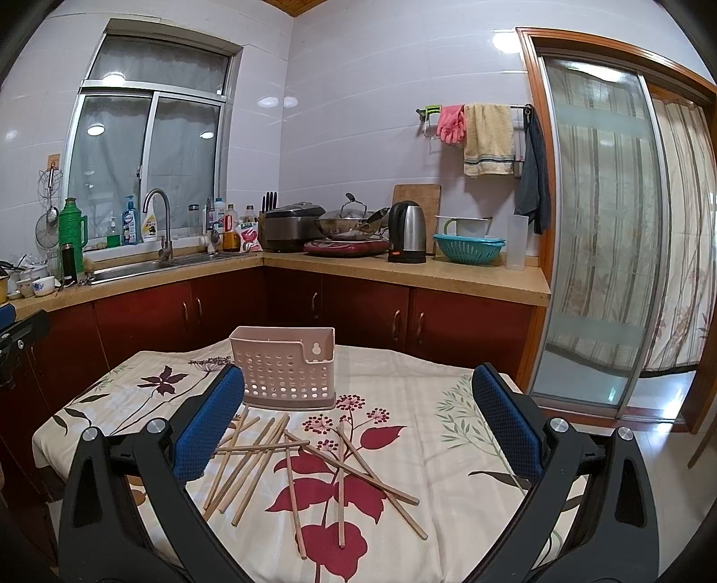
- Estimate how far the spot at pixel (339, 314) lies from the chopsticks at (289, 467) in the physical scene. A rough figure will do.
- It comes to 28 inches.
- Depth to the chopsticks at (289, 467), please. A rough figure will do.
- That's 13 inches.
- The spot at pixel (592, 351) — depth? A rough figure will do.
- 45 inches.
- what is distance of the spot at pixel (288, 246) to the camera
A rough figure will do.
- 52 inches, roughly.
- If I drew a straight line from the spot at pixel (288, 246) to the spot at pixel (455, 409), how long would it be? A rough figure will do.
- Straight line: 43 inches.
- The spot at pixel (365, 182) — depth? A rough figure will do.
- Looks like 58 inches.
